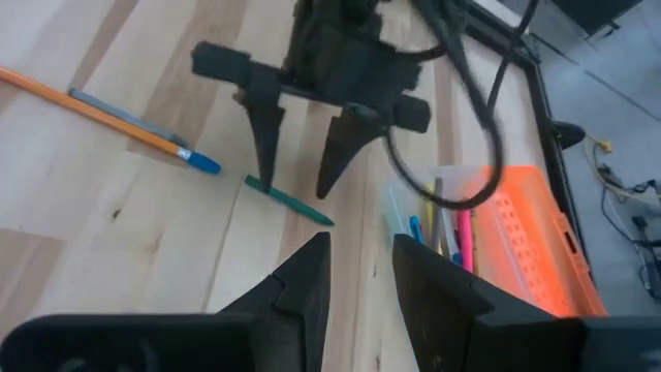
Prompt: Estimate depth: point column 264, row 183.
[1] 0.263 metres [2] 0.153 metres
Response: 1

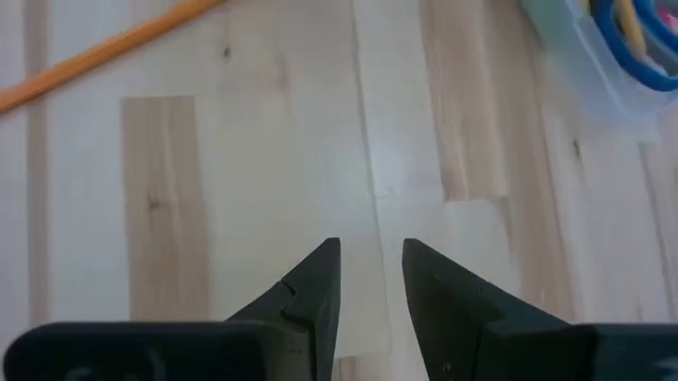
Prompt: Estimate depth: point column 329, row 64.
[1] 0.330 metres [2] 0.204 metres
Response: 2

